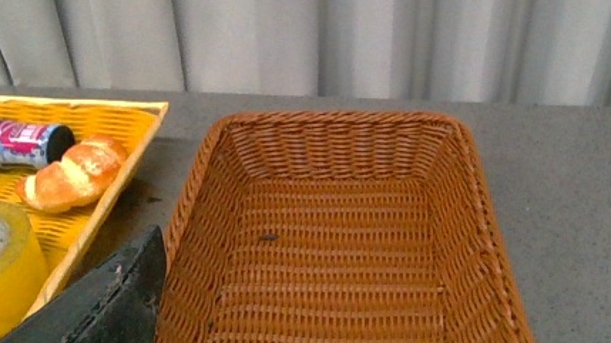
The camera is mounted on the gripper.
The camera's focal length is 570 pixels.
The sideways correction needed to align the end effector with the basket @ 342,308 is 0.8 centimeters to the left.
The axial distance from the jaws to the basket @ 342,308 is 21.3 centimeters.
